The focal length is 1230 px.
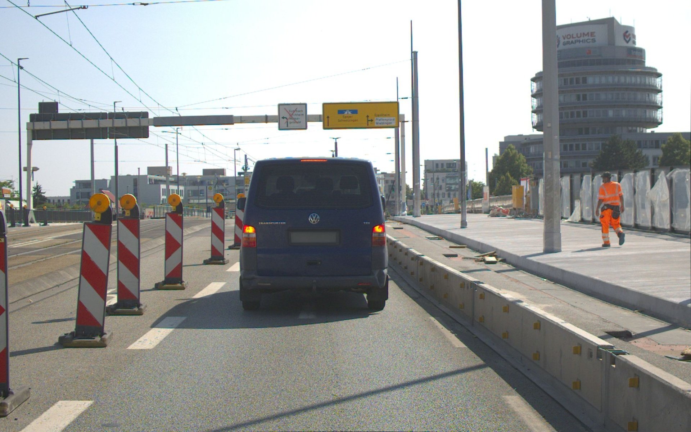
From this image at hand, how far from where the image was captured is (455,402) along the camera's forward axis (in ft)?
29.6

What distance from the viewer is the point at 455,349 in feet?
39.6

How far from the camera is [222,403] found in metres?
8.90

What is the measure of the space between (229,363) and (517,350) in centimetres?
262

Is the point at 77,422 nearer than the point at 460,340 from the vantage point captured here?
Yes

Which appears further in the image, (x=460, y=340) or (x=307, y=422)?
(x=460, y=340)

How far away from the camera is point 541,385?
380 inches

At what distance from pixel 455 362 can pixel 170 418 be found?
356cm

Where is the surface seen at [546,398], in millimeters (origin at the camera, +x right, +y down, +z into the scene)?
(1489, 1362, 9044)

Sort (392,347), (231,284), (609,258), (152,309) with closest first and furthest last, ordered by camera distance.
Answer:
(392,347) < (152,309) < (231,284) < (609,258)

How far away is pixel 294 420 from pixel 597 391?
6.61 feet

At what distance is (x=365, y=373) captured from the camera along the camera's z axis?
1034 cm

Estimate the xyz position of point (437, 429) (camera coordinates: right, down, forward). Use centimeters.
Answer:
(60, 139, 790)

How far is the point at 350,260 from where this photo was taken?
1486 centimetres

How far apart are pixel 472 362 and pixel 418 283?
9.60 m

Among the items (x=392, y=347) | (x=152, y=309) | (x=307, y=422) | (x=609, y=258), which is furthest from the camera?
(x=609, y=258)

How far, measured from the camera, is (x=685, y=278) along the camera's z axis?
18.9 meters

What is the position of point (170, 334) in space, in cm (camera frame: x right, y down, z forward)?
(-187, 132, 1334)

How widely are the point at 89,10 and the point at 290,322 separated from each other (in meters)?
14.4

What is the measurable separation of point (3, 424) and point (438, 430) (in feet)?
9.39

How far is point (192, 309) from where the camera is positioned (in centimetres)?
1610

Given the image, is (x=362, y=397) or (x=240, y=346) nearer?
(x=362, y=397)

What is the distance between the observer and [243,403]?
8.84 m
